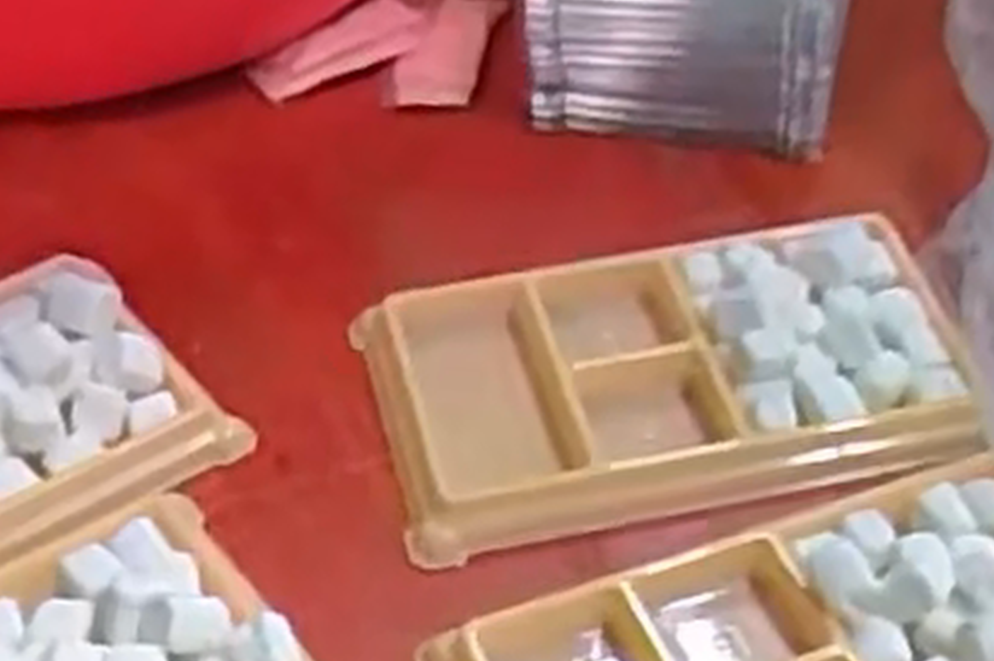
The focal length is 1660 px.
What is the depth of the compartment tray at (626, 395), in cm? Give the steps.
Endpoints: (385, 439), (947, 319)
True span ≈ 12.8 cm
Apparent span = √((947 - 385)² + (439 - 319)²) = 575 px
Distance from the camera = focal length × true span / apparent span = 1660 × 12.8 / 575 = 37.0 cm
